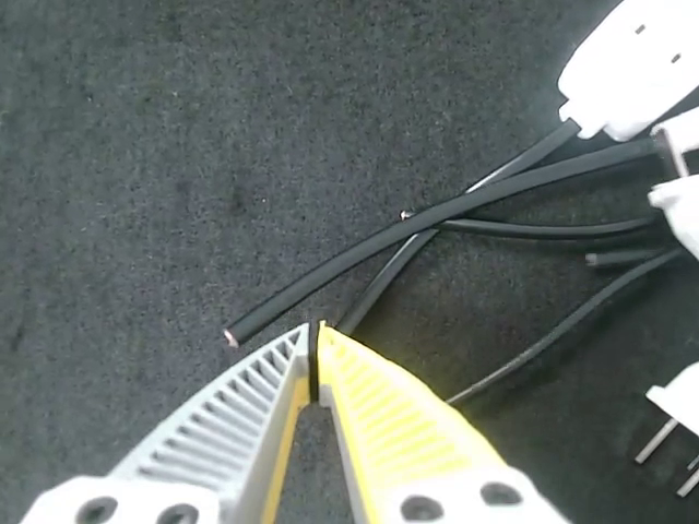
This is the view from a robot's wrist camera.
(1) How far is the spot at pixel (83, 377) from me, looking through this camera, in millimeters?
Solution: 156 millimeters
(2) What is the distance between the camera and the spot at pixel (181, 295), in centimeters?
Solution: 15.6 centimeters
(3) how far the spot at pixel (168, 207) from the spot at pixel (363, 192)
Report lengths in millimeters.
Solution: 63 millimeters
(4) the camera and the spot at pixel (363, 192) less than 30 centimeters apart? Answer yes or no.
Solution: yes
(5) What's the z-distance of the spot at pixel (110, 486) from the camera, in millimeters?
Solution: 74 millimeters
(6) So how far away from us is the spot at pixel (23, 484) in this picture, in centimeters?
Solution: 15.3 centimeters
